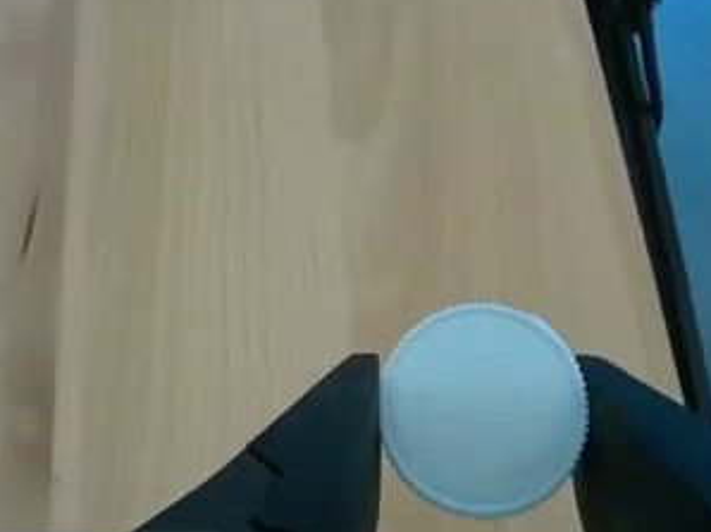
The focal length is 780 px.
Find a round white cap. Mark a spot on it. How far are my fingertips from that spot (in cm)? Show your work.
Where the fingertips would meet: at (477, 404), depth ≈ 11.0 cm
Round white cap: at (485, 404), depth ≈ 9.6 cm
Forward = object depth − fingertip depth = 9.6 − 11.0 = -1.4 cm
Right of the fingertips ≈ 0.0 cm
Down from the fingertips ≈ -0.2 cm
Distance = √(forward² + right² + down²) = √((-1.4)² + 0.0² + (-0.2)²) = 1.4 cm
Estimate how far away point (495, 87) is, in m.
0.291
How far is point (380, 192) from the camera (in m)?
0.272
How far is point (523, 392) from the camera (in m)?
0.096
